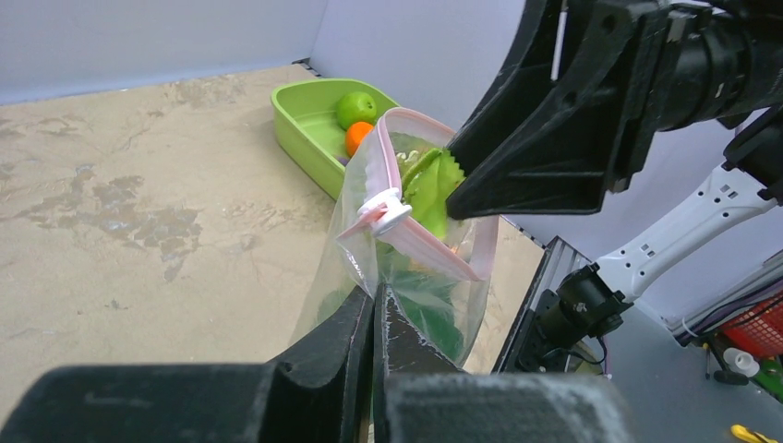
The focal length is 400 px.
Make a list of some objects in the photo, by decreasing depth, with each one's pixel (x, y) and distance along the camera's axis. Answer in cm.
- green lime: [353, 108], 76.3 cm
- green plastic bin: [307, 128], 75.4 cm
- orange fruit: [356, 131], 72.2 cm

